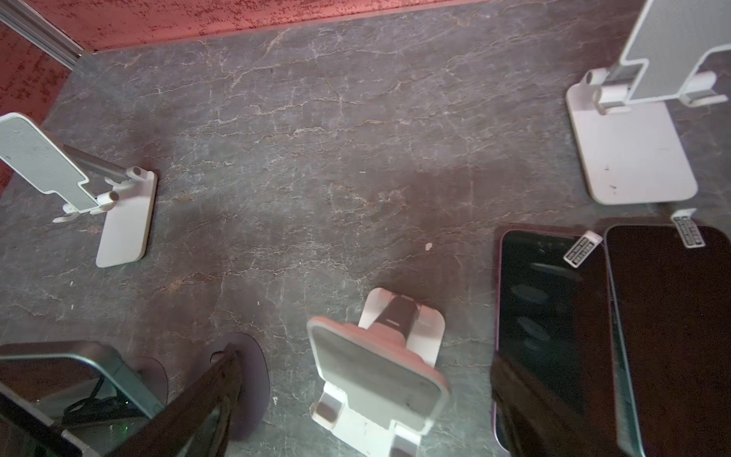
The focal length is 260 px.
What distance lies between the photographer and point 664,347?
0.553 ft

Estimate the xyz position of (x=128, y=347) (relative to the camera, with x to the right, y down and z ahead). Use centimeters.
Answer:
(-24.4, 12.1, 26.9)

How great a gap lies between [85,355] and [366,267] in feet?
0.58

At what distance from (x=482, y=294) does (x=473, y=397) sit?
7.0 centimetres

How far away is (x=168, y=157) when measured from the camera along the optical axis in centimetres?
34.2

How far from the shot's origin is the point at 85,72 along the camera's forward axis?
0.46 m

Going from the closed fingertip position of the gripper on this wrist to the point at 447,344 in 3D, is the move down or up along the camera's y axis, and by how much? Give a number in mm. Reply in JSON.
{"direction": "down", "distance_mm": 39}

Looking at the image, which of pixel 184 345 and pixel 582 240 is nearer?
pixel 582 240

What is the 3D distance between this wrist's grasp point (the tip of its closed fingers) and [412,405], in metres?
0.04

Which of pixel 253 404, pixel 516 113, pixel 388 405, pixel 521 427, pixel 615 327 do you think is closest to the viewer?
pixel 521 427

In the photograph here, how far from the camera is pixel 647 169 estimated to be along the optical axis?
7.93 inches

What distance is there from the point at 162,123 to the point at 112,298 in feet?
0.74

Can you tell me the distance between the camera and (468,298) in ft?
0.69

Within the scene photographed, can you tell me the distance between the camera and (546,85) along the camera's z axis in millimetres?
250

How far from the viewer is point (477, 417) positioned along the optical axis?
0.611 ft

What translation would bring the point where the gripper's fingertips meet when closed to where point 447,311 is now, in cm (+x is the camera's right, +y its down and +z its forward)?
(7.0, 1.6, 11.6)

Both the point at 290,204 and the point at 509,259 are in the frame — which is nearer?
the point at 509,259

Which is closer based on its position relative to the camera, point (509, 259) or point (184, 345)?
point (509, 259)

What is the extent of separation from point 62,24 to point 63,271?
0.45 m

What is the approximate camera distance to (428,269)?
0.736 feet

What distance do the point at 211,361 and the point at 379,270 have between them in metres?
0.18

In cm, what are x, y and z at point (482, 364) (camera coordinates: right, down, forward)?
(9.3, 9.9, 19.5)

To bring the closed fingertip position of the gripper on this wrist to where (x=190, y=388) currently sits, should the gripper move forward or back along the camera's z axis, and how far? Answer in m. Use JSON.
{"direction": "back", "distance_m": 0.019}

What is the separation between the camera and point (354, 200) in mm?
261

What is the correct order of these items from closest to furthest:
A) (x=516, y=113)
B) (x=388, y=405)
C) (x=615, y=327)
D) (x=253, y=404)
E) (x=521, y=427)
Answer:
1. (x=521, y=427)
2. (x=388, y=405)
3. (x=615, y=327)
4. (x=253, y=404)
5. (x=516, y=113)

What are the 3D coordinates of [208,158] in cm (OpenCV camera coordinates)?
(-19.3, -7.7, 32.5)

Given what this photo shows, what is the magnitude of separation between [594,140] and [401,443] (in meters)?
0.26
